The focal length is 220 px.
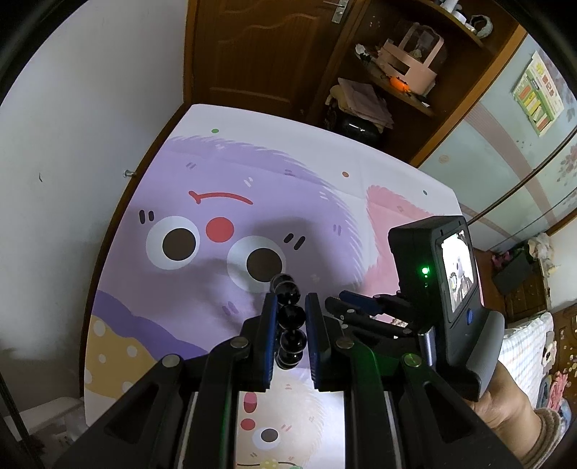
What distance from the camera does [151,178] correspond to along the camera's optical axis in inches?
10.12

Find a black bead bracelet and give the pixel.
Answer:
(291, 319)

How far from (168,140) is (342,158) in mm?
300

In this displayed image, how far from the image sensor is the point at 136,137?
810 millimetres

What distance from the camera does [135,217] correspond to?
23.0 centimetres

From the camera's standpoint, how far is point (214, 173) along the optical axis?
0.286m

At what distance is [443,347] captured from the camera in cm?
9.2

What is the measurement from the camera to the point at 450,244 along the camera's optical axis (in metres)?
0.108

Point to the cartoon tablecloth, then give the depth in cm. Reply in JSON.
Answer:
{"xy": [215, 173], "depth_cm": 28.6}

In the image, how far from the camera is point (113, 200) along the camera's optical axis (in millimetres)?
771

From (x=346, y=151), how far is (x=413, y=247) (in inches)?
13.11

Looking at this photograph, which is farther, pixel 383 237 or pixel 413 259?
pixel 383 237

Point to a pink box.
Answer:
(411,61)

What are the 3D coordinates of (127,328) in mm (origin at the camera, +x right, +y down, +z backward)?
(-168, 88, -178)

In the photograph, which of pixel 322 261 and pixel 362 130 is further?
pixel 362 130

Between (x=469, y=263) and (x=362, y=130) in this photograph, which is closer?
(x=469, y=263)

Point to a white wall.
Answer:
(71, 144)

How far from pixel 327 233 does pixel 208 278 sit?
0.523 feet

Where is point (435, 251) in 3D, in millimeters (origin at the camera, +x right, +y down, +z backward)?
(77, 3, -97)

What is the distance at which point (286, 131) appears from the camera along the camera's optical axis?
14.27 inches

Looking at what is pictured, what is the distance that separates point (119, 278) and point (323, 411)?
0.891 feet
